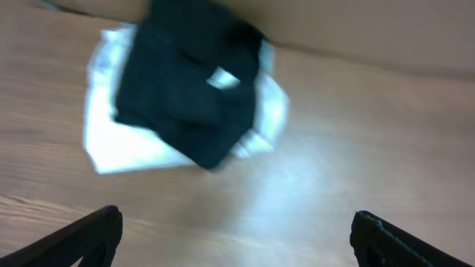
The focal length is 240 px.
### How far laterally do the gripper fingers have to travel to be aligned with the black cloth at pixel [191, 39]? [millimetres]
From here, 63 millimetres left.

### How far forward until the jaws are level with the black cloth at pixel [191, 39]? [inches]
Approximately 11 inches.

